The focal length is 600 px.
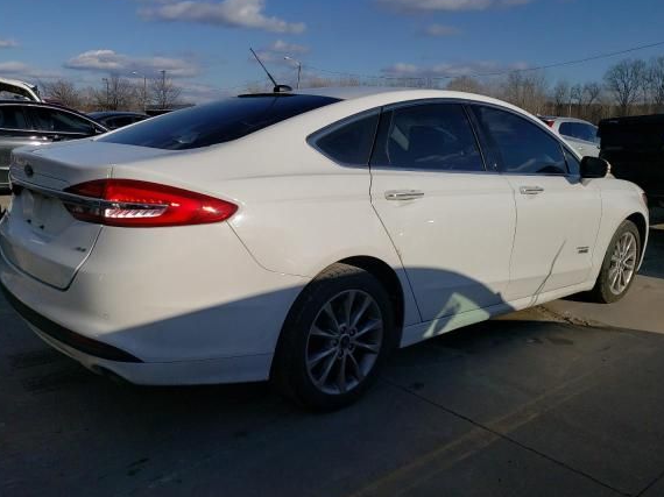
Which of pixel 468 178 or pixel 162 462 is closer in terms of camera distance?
pixel 162 462

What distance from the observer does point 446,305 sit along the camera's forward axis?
3.47 m

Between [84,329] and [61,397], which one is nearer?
[84,329]

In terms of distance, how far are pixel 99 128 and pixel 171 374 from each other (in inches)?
324

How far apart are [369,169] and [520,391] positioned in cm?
152

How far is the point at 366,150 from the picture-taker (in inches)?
123

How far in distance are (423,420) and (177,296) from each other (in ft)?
4.62

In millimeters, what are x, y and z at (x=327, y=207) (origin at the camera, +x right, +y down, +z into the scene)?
(-19, -188, 2786)

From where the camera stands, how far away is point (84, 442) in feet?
8.86

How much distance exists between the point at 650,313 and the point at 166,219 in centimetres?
424

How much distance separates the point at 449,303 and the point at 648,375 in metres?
1.35

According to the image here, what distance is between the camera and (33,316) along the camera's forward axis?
2.70 metres

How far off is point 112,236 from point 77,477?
100 centimetres

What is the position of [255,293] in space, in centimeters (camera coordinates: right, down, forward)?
(-32, 19, 255)

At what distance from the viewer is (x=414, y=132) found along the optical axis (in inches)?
134

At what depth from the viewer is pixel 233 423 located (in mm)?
2944

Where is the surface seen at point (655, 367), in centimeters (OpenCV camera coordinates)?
(204, 75, 385)

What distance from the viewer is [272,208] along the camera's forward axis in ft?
8.51

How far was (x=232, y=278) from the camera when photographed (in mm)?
2486

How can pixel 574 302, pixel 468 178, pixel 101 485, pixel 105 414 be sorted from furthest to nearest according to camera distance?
1. pixel 574 302
2. pixel 468 178
3. pixel 105 414
4. pixel 101 485

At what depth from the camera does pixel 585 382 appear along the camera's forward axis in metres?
3.57

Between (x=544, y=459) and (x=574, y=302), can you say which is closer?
(x=544, y=459)

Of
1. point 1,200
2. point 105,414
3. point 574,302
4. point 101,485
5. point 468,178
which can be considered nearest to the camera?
point 101,485
